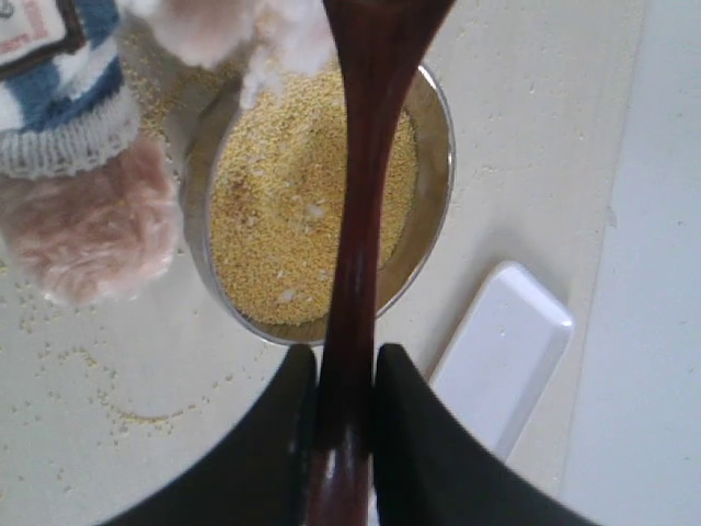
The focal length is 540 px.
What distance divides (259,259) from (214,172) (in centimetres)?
5.6

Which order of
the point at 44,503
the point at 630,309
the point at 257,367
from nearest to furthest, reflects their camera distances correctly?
the point at 44,503 → the point at 257,367 → the point at 630,309

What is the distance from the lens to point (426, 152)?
10.83 inches

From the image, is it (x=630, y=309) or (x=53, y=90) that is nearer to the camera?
(x=53, y=90)

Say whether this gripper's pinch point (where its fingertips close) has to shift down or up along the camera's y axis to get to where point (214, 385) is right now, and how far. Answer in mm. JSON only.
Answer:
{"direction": "down", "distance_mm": 49}

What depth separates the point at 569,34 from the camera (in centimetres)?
41.2

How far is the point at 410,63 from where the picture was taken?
4.29 inches

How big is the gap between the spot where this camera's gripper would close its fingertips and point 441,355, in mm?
328

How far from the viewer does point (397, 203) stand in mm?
284

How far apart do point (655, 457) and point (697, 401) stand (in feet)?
0.310

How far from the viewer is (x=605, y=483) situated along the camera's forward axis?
65.5 centimetres

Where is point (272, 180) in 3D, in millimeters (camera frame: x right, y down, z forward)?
(-33, -26, 234)

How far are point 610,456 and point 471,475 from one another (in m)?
0.673

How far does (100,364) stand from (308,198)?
0.125 m

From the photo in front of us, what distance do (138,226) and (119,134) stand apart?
0.084 feet

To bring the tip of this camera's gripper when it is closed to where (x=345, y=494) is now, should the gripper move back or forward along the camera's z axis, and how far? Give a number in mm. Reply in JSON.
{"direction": "back", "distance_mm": 22}

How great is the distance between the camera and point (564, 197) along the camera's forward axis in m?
0.486

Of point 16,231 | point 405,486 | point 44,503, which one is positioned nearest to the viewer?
point 405,486

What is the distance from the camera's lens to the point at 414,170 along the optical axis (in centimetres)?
28.1

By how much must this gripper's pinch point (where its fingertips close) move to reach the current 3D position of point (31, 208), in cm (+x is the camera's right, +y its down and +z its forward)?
(-7.9, -4.0, 1.7)

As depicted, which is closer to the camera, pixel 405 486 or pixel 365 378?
pixel 405 486

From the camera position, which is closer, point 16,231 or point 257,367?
point 16,231

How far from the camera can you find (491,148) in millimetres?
394

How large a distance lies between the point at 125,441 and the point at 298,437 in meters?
0.234

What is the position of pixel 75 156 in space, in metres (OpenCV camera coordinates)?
(-0.070, -0.022, 0.140)

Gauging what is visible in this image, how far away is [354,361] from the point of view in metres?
0.103

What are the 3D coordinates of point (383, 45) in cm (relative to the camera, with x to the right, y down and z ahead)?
(0.7, -3.9, 10.7)
